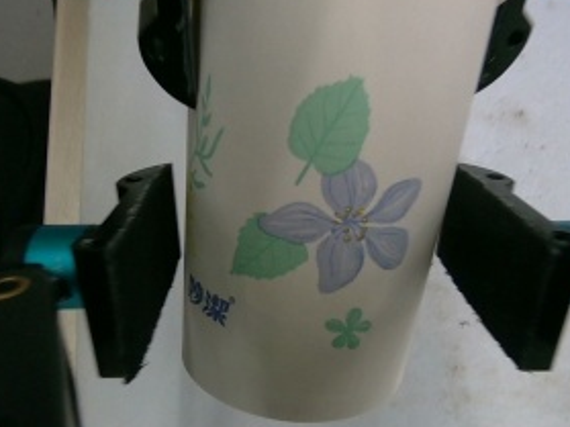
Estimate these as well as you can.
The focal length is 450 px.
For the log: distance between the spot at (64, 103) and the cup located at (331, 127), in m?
0.164 m

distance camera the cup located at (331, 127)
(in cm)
6.5 cm

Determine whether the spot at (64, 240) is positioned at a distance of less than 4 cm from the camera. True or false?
False

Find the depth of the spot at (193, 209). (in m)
0.079 m

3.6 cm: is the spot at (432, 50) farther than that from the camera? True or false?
True

